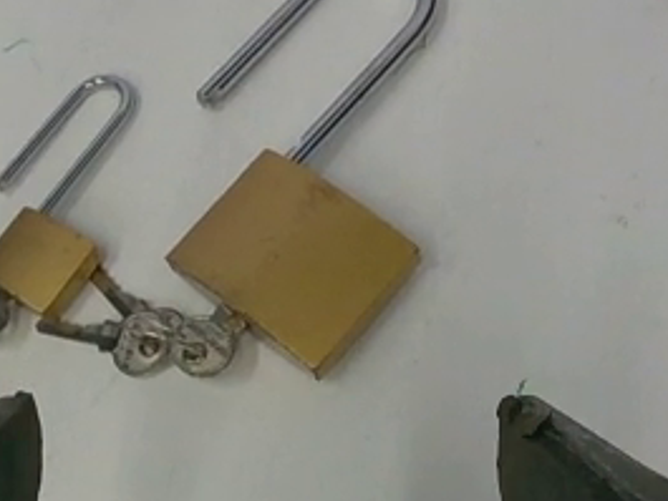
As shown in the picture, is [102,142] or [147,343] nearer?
[147,343]

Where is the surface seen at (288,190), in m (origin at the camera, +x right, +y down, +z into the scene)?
(-0.013, -0.017, 0.278)

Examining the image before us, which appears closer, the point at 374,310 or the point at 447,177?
the point at 374,310

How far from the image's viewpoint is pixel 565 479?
0.115m

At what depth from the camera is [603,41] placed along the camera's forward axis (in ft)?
0.986

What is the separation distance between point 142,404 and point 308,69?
4.60 inches

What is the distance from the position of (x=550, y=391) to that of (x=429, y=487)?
0.132ft

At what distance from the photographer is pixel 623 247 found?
0.272 metres

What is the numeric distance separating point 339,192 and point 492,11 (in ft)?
0.274

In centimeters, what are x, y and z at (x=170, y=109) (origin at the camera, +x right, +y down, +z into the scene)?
(-5.2, -4.5, 31.4)

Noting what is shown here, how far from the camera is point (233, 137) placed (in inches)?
12.04

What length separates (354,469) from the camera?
256 millimetres

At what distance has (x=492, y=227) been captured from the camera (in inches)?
11.02

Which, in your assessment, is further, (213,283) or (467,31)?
(467,31)

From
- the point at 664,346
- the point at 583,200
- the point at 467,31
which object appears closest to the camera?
the point at 664,346

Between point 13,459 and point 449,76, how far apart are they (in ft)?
0.678

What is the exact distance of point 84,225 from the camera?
301 mm

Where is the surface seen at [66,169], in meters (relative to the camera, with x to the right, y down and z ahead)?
(-0.085, -0.025, 0.311)

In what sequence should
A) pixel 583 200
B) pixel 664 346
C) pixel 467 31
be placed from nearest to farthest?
pixel 664 346 → pixel 583 200 → pixel 467 31

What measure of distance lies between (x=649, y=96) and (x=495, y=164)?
0.048m

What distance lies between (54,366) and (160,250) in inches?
1.82

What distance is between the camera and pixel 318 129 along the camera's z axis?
29.4 centimetres

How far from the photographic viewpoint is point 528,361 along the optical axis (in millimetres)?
262
